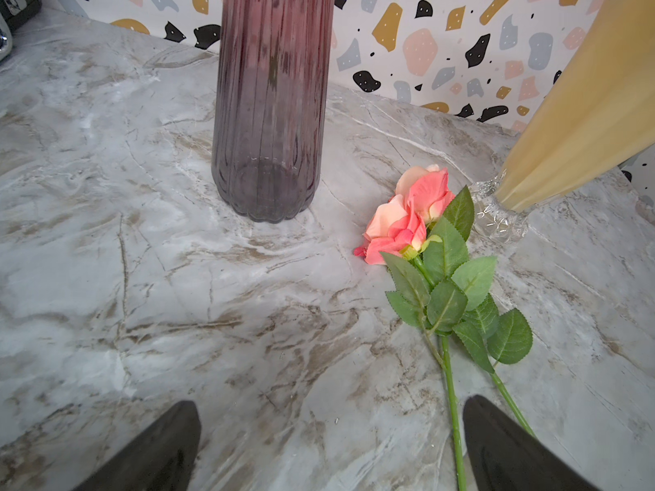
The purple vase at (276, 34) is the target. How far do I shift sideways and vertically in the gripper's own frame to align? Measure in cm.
The gripper should go 3.2cm left and 12.4cm up.

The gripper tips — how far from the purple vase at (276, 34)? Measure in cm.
19.1cm from the fingertips.

